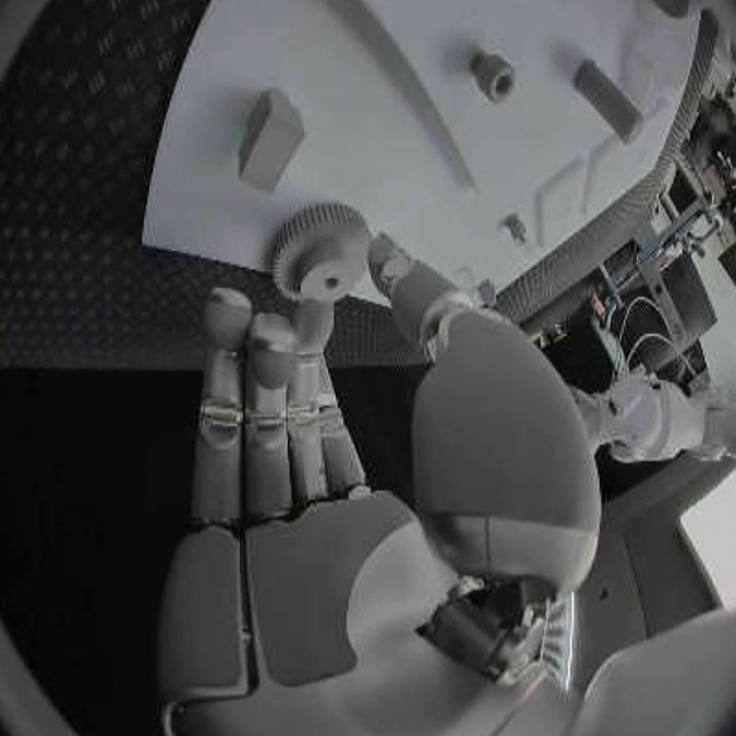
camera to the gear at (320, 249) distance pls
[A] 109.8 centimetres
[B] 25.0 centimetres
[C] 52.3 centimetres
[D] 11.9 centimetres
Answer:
[D] 11.9 centimetres
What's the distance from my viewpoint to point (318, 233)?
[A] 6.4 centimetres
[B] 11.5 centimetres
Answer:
[B] 11.5 centimetres
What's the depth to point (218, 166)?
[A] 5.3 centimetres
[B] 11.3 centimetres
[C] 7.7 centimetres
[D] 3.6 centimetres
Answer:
[C] 7.7 centimetres
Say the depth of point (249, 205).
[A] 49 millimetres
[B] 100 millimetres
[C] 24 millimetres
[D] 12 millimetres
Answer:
[B] 100 millimetres
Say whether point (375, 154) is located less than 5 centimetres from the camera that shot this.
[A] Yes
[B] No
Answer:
[B] No
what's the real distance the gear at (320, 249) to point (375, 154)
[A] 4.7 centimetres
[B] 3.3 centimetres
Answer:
[A] 4.7 centimetres
